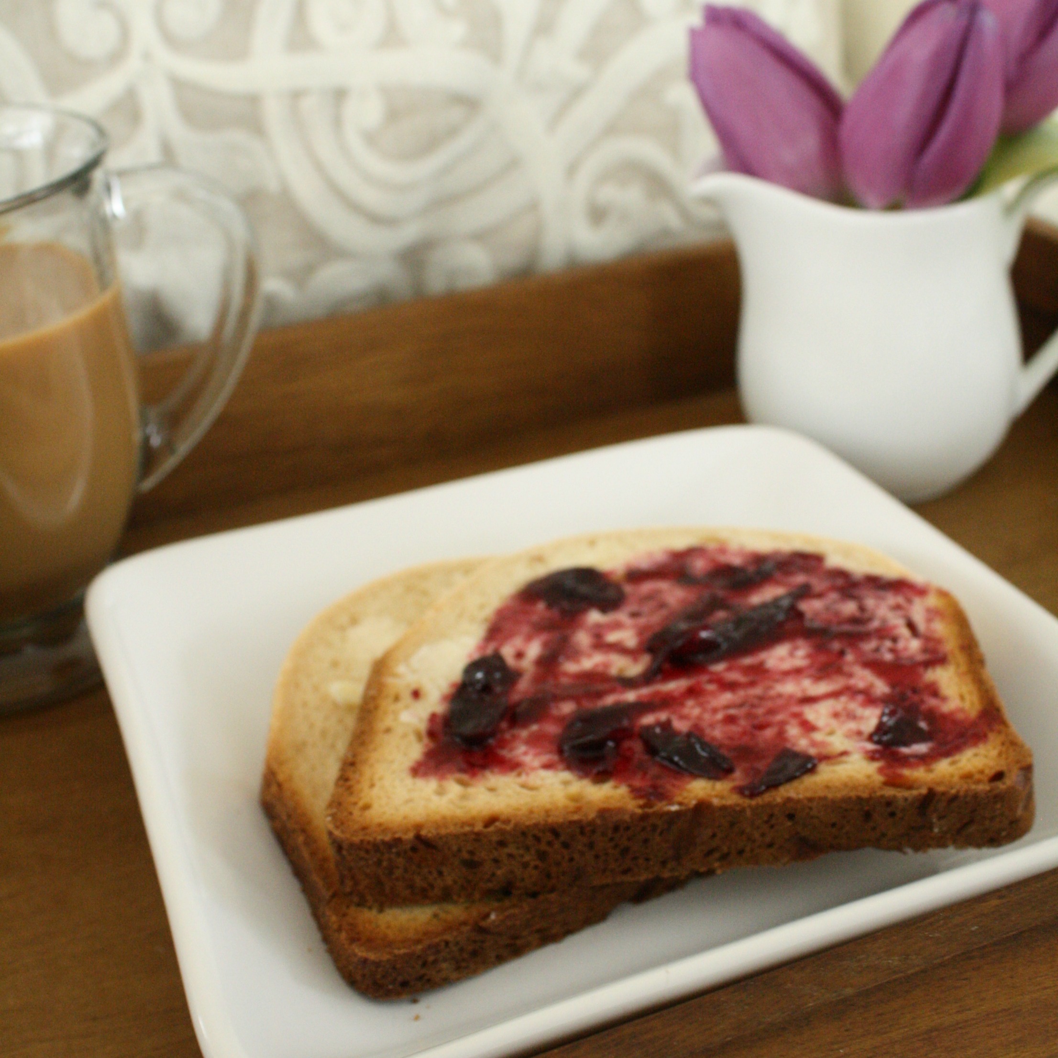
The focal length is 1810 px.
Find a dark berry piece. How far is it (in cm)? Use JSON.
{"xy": [722, 633], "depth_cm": 32.8}
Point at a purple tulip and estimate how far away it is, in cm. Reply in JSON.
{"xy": [767, 104], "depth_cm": 38.6}
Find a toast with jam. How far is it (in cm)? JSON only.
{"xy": [671, 720], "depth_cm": 31.0}
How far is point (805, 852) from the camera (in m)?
0.304
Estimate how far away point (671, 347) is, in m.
0.464
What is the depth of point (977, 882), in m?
0.285
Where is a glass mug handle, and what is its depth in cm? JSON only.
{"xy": [226, 327], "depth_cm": 38.8}
